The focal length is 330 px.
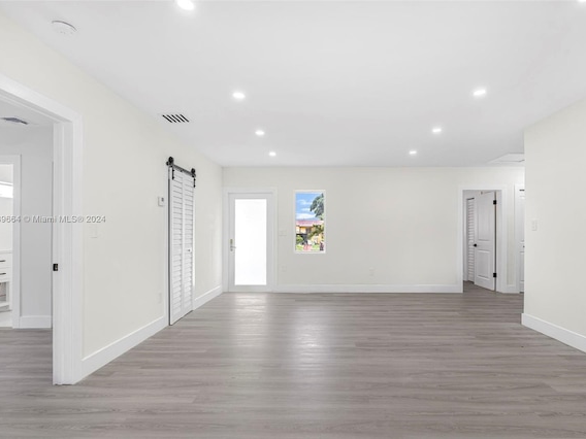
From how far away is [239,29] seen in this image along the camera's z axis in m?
2.15

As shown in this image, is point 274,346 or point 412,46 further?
point 274,346

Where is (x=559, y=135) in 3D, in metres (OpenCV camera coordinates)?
(2.93, -0.92, 3.58)

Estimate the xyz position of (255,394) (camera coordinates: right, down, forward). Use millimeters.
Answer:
(-277, 1300, 2492)

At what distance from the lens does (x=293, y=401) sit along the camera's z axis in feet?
7.81

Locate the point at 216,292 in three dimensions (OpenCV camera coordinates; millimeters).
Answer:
(-1415, 1347, 6224)

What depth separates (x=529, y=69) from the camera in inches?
102

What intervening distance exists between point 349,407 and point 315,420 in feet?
0.93

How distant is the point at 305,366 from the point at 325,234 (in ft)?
12.8

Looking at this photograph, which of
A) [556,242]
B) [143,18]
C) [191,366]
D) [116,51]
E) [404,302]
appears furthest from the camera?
[404,302]

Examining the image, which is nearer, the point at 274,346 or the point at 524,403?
the point at 524,403

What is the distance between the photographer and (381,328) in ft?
13.6

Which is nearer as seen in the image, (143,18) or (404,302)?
(143,18)

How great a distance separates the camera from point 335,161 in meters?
6.09

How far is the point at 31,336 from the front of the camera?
13.0 feet

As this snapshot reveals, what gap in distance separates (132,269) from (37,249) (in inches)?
74.1

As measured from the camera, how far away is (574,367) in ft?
9.48

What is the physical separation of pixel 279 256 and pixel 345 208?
163 centimetres

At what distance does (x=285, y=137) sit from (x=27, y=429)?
12.4 ft

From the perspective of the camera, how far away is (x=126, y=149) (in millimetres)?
3426

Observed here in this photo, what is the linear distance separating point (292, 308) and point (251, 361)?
2.12 metres

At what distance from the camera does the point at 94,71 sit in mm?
2810

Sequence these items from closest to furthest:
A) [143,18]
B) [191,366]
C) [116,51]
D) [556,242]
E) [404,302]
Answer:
[143,18], [116,51], [191,366], [556,242], [404,302]
